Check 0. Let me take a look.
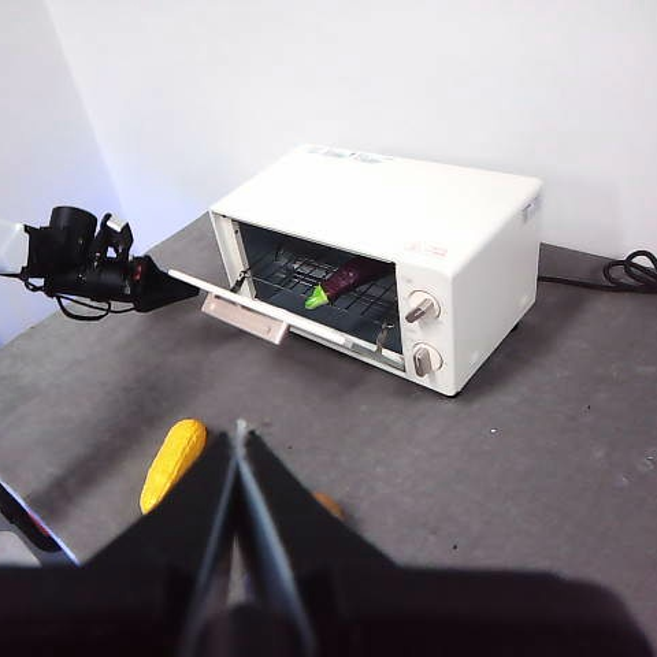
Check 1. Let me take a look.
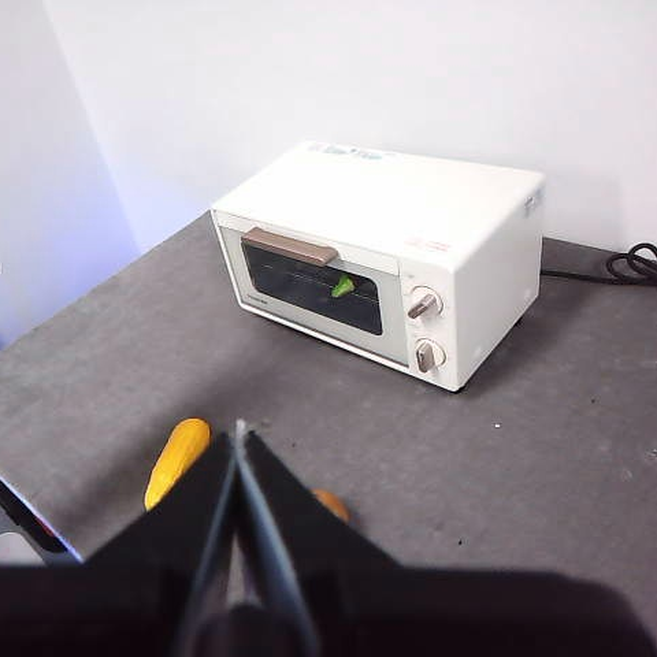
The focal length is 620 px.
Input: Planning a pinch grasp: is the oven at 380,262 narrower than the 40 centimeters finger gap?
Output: Yes.
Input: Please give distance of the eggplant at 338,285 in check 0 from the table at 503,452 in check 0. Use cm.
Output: 25.9
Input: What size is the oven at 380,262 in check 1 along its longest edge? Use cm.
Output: 41.5
